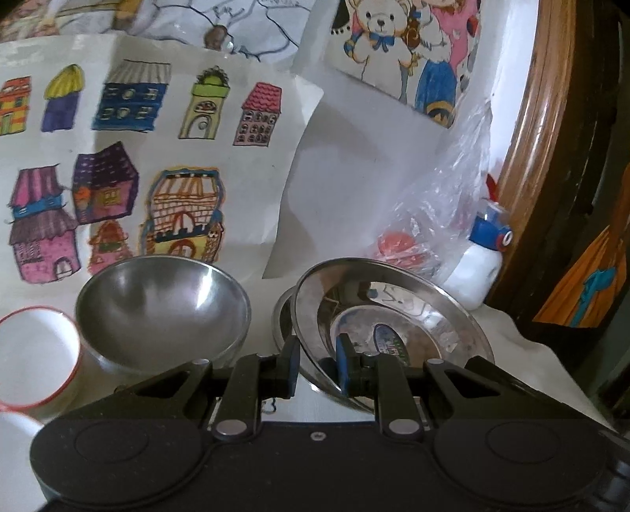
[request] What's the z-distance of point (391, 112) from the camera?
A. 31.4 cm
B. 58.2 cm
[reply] A.
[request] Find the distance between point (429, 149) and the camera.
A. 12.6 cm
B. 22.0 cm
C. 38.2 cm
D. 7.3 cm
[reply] C.
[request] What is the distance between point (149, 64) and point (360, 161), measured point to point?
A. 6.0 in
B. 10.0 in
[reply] B.
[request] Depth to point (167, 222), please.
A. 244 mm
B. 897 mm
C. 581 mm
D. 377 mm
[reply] A.
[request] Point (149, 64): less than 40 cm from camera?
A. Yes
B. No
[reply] A.
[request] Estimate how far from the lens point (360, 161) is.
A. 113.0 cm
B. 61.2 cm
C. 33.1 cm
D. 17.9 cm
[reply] C.
